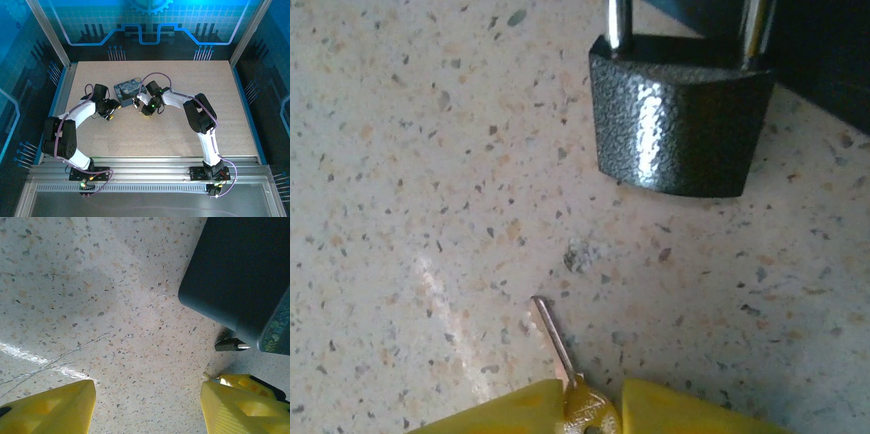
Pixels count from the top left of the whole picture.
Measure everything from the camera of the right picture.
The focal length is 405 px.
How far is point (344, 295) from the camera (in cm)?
11.3
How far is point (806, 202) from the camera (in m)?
0.086
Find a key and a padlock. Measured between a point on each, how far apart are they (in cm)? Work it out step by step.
Key: at (559, 348), depth ~ 9.8 cm
Padlock: at (683, 123), depth ~ 7.1 cm
Gap in the image plane ~ 5.2 cm
Depth gap = 9.8 - 7.1 = 2.7 cm
Total distance = sqrt(gap in the image plane**2 + depth gap**2) = sqrt(5.2**2 + 2.7**2) = 5.9 cm
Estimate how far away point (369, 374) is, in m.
0.110
